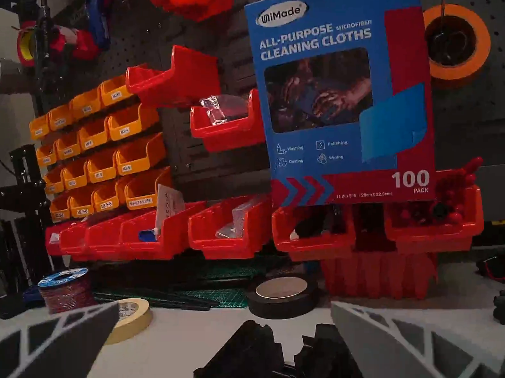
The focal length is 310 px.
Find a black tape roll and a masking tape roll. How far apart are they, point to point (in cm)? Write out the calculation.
Black tape roll: at (280, 297), depth: about 44.7 cm
Masking tape roll: at (129, 319), depth: about 46.5 cm
Gap across the image: about 22.9 cm
Depth gap = 46.5 - 44.7 = 1.8 cm
Straight-line distance = sqrt(gap across the image^2 + depth gap^2) = sqrt(22.9^2 + 1.8^2) = 23.0 cm
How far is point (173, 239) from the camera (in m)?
0.534
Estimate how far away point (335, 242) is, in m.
0.379
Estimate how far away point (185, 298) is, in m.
0.547
